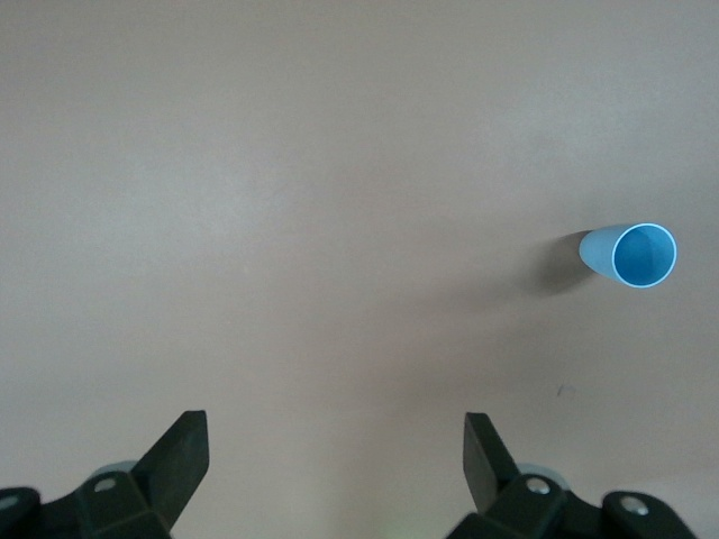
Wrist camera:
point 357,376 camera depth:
0.634 meters.
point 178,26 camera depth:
0.562 meters.
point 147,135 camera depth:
0.580 meters.
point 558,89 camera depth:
0.580 meters.
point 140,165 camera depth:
0.586 meters.
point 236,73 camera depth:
0.571 meters.
